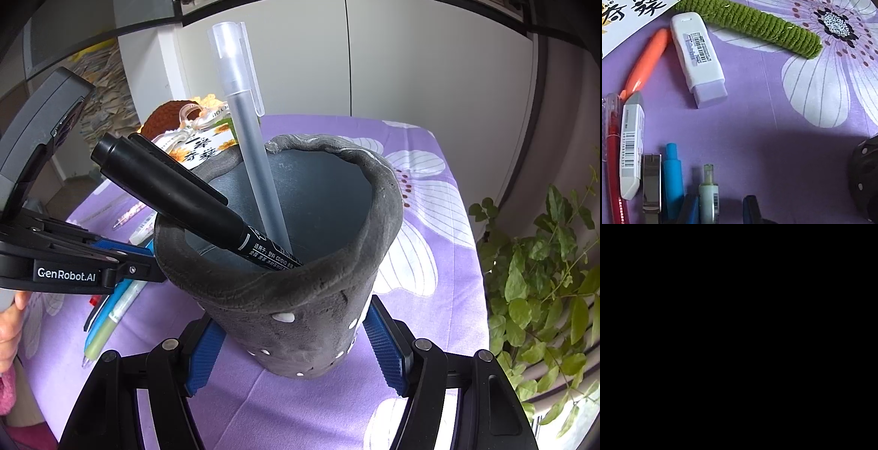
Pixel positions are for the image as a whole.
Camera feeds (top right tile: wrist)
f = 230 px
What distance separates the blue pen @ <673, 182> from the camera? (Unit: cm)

11.6 cm

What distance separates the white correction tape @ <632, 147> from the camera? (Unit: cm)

11.4 cm

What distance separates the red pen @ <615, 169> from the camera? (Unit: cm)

11.4 cm

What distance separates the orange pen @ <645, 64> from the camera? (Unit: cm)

14.5 cm

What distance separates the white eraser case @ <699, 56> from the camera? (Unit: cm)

14.6 cm

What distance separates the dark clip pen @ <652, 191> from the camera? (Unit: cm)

11.2 cm

